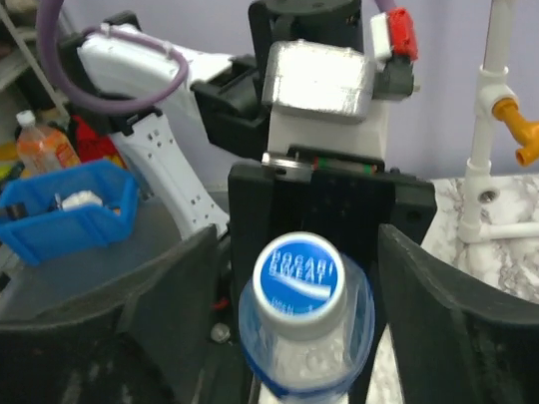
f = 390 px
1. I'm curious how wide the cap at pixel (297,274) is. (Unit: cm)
I'd estimate 2.8 cm.
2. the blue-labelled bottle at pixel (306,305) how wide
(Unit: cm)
roughly 5.7 cm
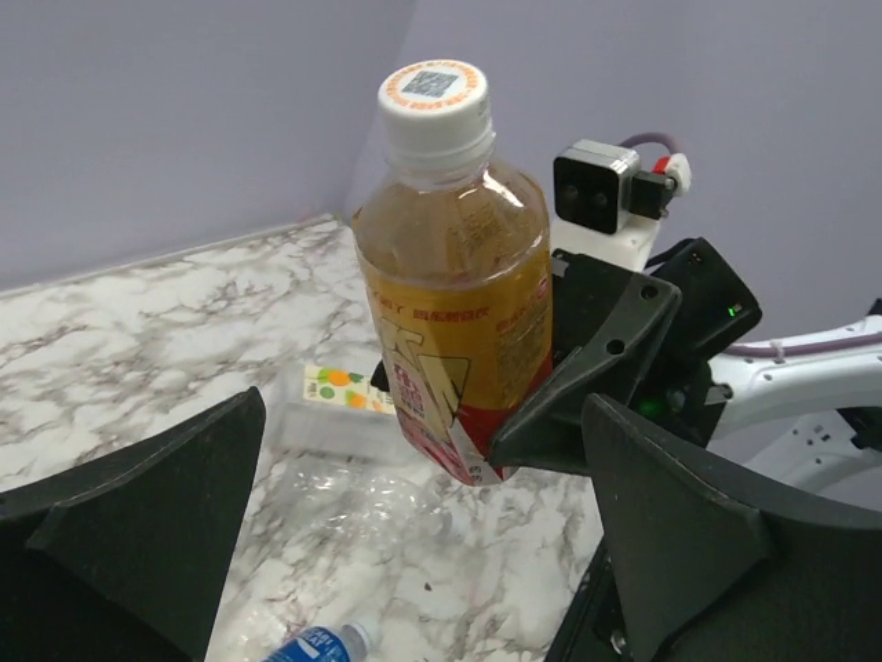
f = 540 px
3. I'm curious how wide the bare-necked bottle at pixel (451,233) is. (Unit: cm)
I'd estimate 5.9 cm.
